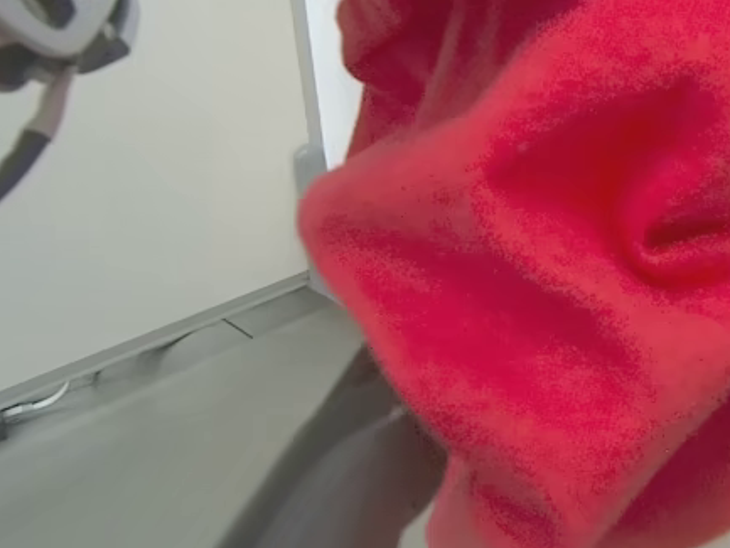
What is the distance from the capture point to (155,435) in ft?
3.370

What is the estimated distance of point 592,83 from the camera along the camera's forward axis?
87 mm

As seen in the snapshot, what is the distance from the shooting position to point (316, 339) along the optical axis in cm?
114.3

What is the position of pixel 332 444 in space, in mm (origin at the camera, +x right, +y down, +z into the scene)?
(-3, 17, 89)

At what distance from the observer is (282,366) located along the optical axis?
1.099m

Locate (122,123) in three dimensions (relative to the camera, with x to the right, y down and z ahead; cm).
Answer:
(-22.3, -14.5, 90.2)

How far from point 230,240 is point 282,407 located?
0.646 ft

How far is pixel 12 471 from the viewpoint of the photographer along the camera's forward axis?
1.019 metres

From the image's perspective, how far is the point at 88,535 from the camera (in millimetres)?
916

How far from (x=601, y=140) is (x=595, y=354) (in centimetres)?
2.5

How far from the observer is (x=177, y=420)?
103.4cm

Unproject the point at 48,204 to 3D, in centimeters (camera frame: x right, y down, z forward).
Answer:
(-28.3, -6.5, 89.6)

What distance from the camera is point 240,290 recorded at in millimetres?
1050

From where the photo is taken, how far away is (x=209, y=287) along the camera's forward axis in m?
1.026
